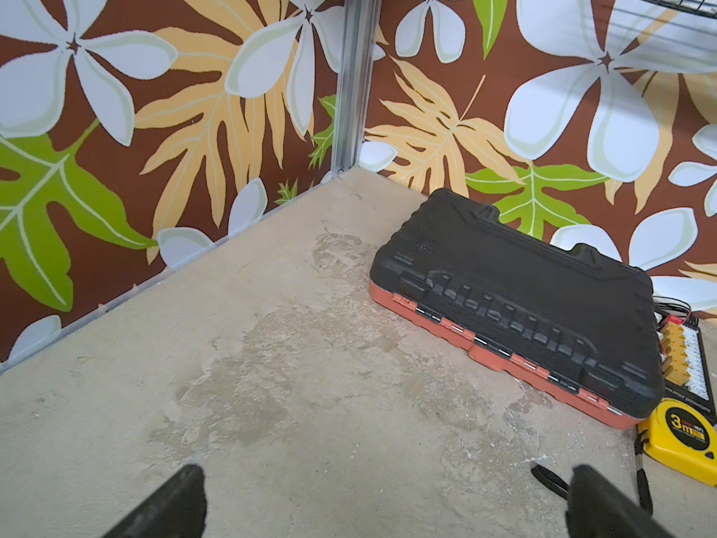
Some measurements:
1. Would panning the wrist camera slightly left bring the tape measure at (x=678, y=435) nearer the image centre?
no
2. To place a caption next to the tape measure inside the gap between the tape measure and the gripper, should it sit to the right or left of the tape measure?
left
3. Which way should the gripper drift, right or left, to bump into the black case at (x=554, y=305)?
right
